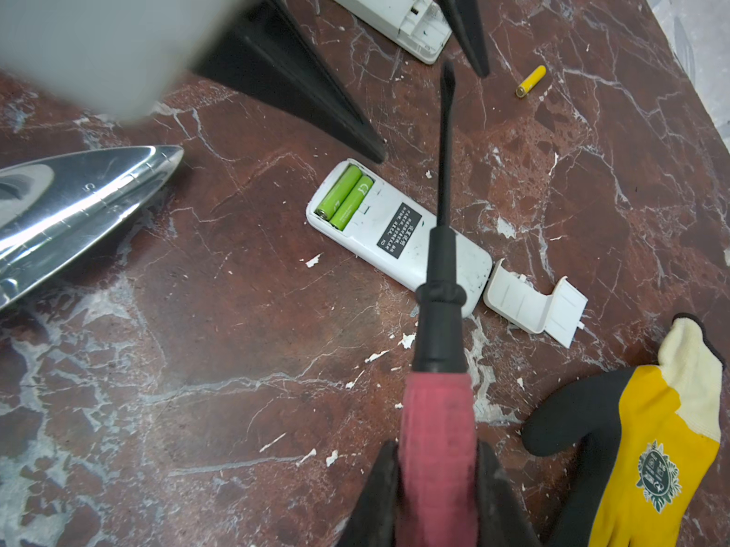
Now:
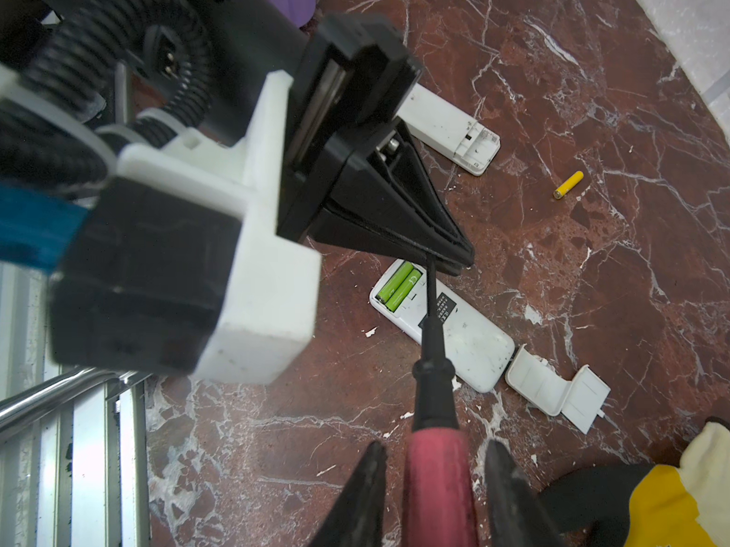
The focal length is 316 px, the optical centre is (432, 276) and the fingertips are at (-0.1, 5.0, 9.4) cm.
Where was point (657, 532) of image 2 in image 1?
[646, 430]
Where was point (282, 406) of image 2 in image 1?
[193, 371]
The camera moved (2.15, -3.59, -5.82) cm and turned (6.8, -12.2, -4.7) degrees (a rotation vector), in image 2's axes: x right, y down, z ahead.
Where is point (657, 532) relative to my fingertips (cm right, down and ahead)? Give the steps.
Same point in image 1: (646, 430)
Lens distortion: small
Without the rotation = (646, 430) rotated by (-6.8, 12.2, 4.7) degrees = (768, 544)
Parallax in x = 768 − 657 = 111 px
Pixels from centre = 768 − 432 = 336 px
Depth = (focal length × move right − pixels from centre × move ahead) ÷ parallax = (316 × 2.15 − 336 × (-5.82)) ÷ 111 = (679.4 − (-1955.52)) ÷ 111 = 2634.92 ÷ 111 = 23.7 cm
Right of the camera ≈ 17.0 cm
Down from the camera ≈ 18.1 cm
From the fingertips = (right, down, depth) − fingertips = (17.0, 18.1, 23.7) − (-0.1, 5.0, 9.4) = (17.1, 13.1, 14.3) cm
Would closing now pinch that exact spot? no
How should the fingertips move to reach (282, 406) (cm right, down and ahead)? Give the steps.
Same point in image 1: (193, 371)
Lens distortion: small, but non-square pixels can throw off triangulation
Depth ≈ 25.8 cm
Right of the camera ≈ -12.3 cm
Down from the camera ≈ 10.0 cm
From the fingertips = (right, down, depth) − fingertips = (-12.3, 10.0, 25.8) − (-0.1, 5.0, 9.4) = (-12.2, 5.0, 16.4) cm
Would closing now pinch that exact spot? no
